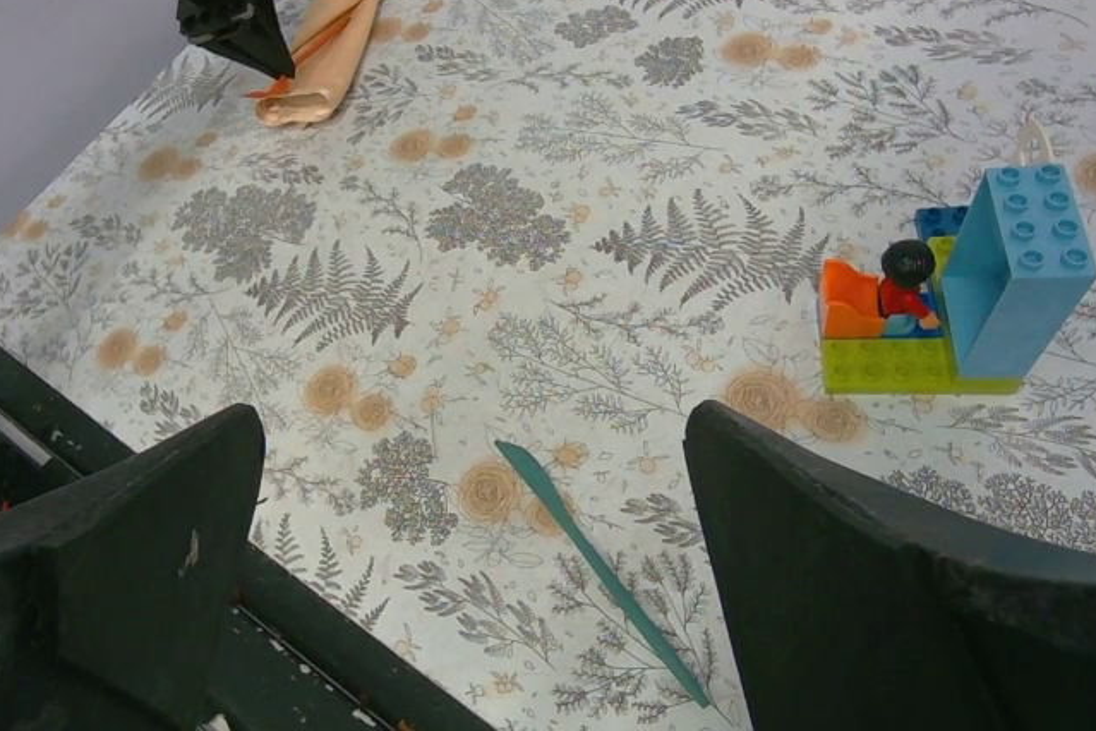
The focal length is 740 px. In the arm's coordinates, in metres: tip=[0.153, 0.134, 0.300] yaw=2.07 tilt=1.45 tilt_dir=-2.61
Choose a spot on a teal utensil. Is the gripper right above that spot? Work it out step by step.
Teal utensil: pixel (532, 474)
Where the gripper would land: (640, 656)
Gap right in the picture ≈ -0.053 m
Gap up in the picture ≈ 0.107 m
Picture right, in the arm's axes = (cos(yaw), sin(yaw)) = (cos(2.07), sin(2.07)) = (-0.479, 0.878)
Picture up, in the arm's axes = (-sin(yaw), cos(yaw)) = (-0.878, -0.479)
Move = gap right × picture right + gap up × picture up = -0.053 × (-0.479, 0.878) + 0.107 × (-0.878, -0.479) = (-0.069, -0.098) m
New position = tip + move = (0.153, 0.134) + (-0.069, -0.098) = (0.084, 0.036) m
Distance to move = √((-0.069)² + (-0.098)²) = 0.120 m
Lined up (within 0.02 m)? 0.120 ≥ 0.02, so no
